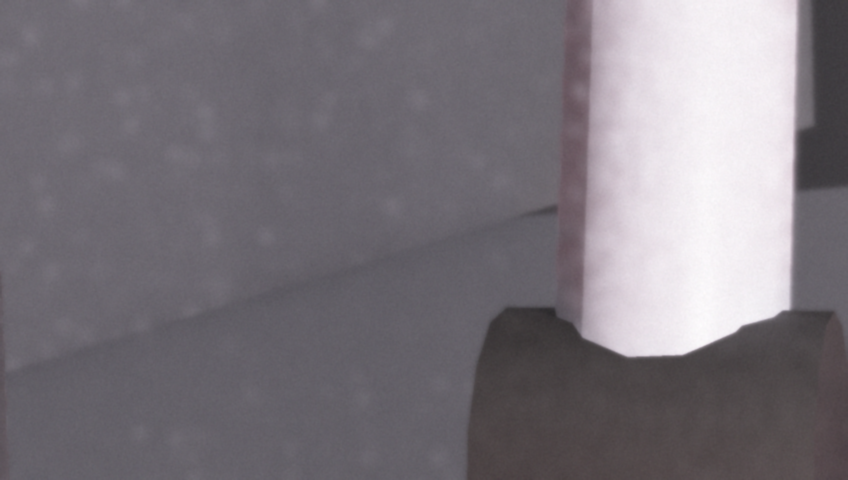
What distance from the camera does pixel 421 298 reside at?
459.7 centimetres

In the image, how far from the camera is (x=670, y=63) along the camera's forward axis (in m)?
0.668

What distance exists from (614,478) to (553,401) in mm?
25

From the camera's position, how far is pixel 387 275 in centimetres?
479.8

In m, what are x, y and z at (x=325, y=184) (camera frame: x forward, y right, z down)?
(4.813, -0.179, -0.101)

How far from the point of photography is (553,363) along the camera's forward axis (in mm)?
663

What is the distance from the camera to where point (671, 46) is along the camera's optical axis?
66.8 centimetres

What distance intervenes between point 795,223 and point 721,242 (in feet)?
14.639

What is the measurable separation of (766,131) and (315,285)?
4.082m

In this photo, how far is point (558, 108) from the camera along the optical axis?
211.77 inches

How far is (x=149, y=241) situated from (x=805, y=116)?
2205mm

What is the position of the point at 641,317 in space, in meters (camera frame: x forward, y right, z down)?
(0.661, 0.054, 0.019)

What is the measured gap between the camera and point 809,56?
617.0 cm

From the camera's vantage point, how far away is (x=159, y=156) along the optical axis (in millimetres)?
4461

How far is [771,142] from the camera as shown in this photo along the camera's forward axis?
0.675 metres

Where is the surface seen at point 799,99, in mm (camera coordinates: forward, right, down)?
(6149, 871, -326)

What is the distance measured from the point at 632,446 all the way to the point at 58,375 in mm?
3592

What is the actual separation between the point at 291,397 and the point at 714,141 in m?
3.328
